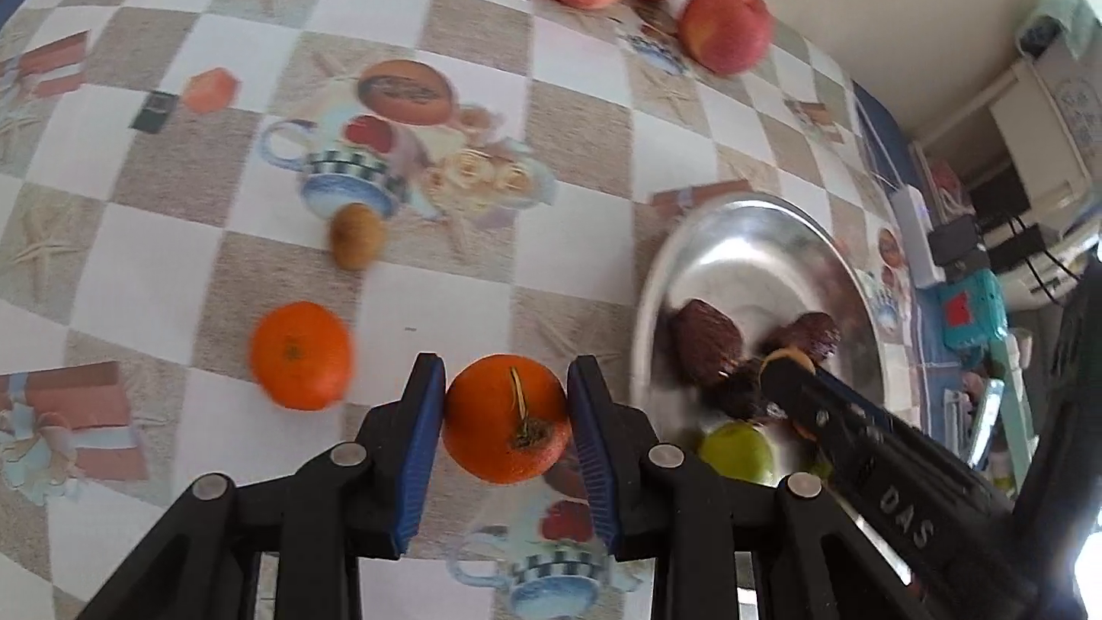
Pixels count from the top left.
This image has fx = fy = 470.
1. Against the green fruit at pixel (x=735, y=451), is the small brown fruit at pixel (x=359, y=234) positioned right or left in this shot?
Left
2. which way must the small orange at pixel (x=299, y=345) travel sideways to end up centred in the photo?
Right
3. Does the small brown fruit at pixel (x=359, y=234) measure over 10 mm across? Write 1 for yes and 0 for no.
1
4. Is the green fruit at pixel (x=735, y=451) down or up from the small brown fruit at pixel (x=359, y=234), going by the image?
Down
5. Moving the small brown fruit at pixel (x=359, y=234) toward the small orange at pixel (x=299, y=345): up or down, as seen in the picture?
Down
